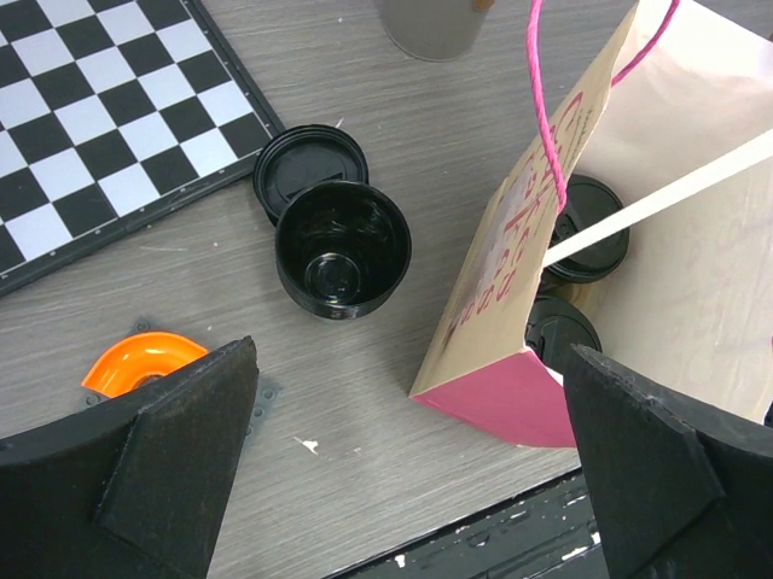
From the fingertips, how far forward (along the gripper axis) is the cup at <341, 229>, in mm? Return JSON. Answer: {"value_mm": 215}
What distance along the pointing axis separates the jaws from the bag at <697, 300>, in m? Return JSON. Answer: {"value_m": 0.110}
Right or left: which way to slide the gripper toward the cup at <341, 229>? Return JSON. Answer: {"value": "left"}
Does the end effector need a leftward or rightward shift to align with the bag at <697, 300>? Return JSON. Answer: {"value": "right"}
